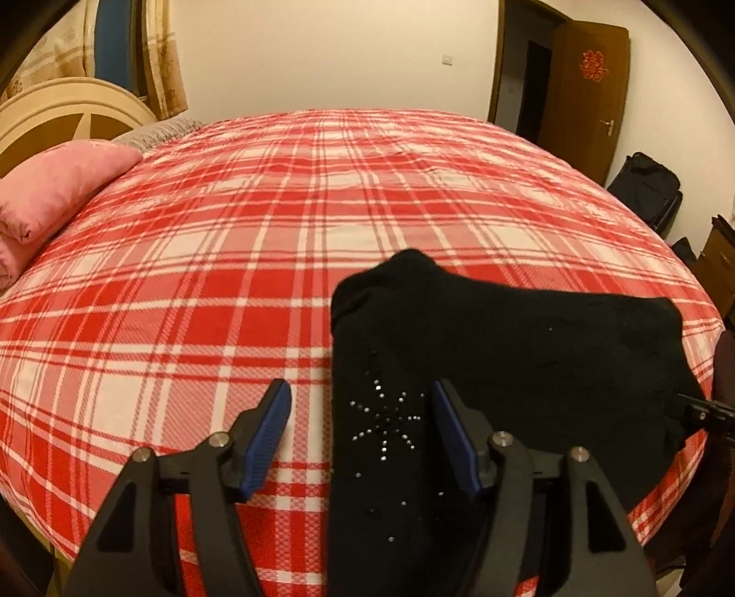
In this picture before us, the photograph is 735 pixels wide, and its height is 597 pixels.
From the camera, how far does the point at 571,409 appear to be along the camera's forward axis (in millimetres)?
107

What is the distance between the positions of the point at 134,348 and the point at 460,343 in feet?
0.691

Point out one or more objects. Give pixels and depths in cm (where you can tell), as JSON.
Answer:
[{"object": "round headboard", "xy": [60, 110]}, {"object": "brown door", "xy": [587, 97]}, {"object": "rhinestone star", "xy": [388, 421], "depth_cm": 10.6}, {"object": "pink folded quilt", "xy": [50, 197]}, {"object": "black pants", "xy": [482, 350], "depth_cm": 13.0}]

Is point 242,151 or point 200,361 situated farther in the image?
point 242,151

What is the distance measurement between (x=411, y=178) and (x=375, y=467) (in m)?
0.382

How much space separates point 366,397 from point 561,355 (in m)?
0.109

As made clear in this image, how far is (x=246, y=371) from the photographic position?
151 millimetres

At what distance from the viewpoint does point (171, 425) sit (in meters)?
0.124

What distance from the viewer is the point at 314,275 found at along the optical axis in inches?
8.30

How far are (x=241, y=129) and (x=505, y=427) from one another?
104.8 cm

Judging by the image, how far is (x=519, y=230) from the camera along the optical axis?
268 millimetres

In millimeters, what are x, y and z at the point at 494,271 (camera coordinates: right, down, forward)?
(114, -35, 218)

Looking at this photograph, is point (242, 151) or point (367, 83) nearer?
point (242, 151)

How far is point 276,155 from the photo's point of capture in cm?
45.4

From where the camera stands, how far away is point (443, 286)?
14.6 centimetres

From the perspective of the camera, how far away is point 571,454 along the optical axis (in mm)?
59

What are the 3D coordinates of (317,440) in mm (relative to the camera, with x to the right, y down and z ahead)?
(-21, 63, 129)

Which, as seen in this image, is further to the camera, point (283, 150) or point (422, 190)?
point (283, 150)
